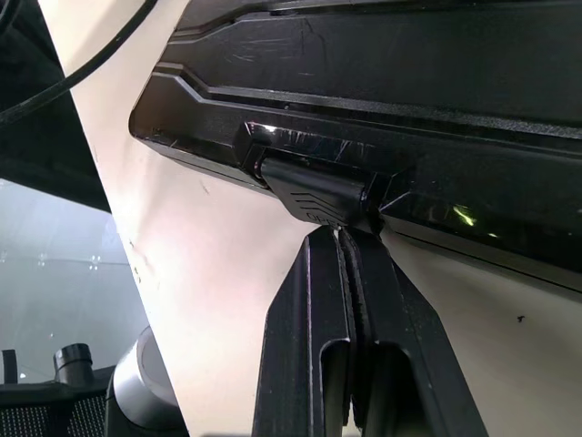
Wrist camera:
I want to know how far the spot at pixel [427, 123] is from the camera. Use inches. 2.9in.
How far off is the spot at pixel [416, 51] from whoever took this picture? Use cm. 8.3cm.
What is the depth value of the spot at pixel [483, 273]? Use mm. 88mm.
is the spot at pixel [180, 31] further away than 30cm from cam Nope.
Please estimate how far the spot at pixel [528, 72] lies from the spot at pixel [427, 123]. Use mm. 20mm.
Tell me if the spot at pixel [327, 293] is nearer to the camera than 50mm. Nope.
